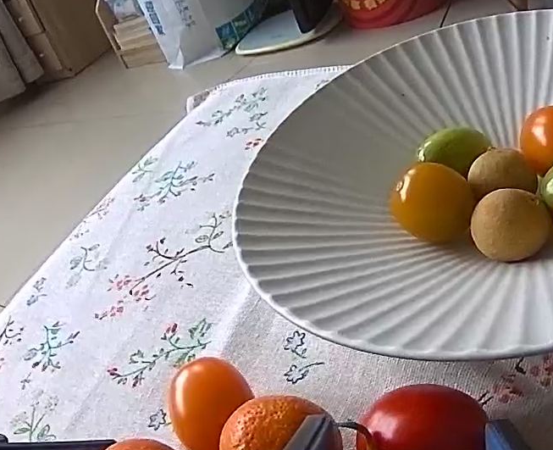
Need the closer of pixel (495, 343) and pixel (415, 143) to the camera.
pixel (495, 343)
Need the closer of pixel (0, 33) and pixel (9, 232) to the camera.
pixel (9, 232)
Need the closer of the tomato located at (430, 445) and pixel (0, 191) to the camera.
the tomato located at (430, 445)
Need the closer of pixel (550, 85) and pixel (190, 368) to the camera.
pixel (190, 368)
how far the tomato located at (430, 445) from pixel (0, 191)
1.595 m
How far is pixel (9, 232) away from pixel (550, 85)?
1.277 m
